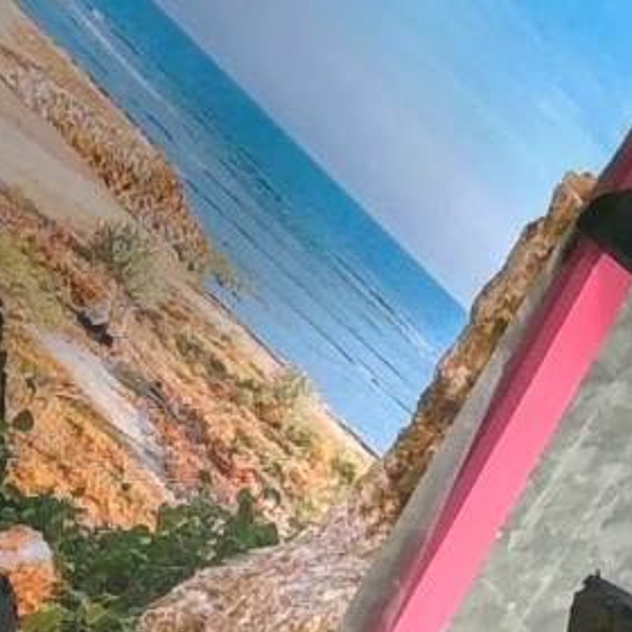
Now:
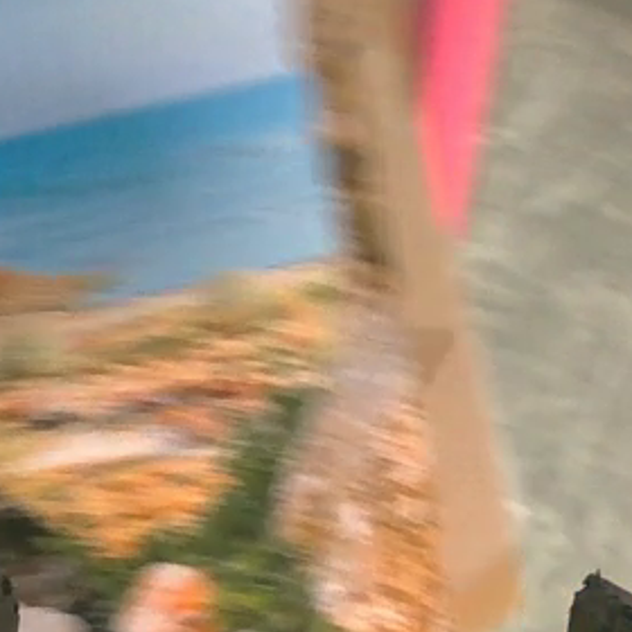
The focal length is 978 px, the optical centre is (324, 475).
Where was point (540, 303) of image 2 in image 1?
out of view
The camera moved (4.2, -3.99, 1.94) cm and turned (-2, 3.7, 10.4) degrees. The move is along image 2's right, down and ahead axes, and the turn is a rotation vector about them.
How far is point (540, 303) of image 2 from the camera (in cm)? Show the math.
Same point in image 1: out of view, so can't triangulate
Estimated depth ≈ 38.8 cm
